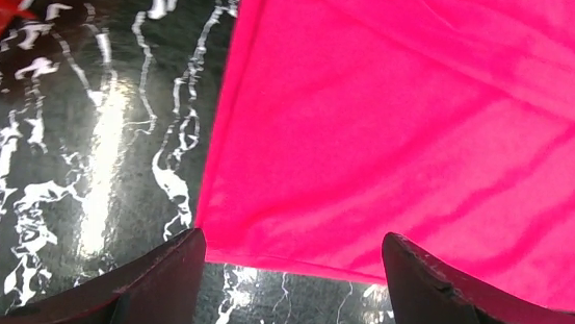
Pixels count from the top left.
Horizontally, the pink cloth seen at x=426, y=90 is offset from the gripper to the right.
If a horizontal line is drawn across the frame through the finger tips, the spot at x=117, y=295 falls below it.
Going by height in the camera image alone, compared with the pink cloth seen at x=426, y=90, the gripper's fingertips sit lower.
